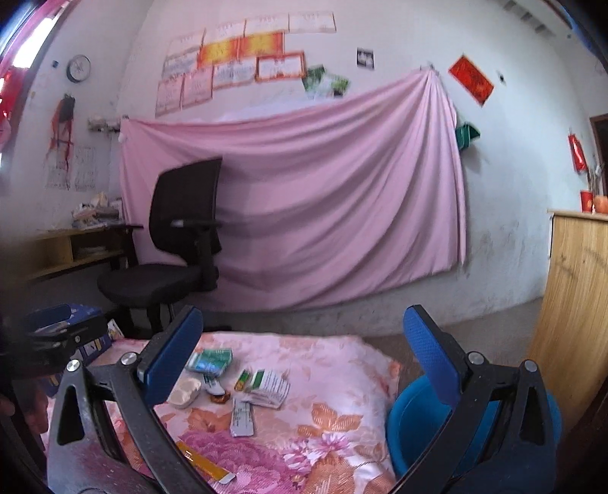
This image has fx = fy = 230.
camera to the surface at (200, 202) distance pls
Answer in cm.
91.9
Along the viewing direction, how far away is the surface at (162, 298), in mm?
612
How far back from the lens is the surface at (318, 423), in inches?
7.2
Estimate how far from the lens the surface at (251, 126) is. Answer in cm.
101.7
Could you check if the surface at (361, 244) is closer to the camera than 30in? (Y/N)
N
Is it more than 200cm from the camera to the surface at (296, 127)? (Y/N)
N
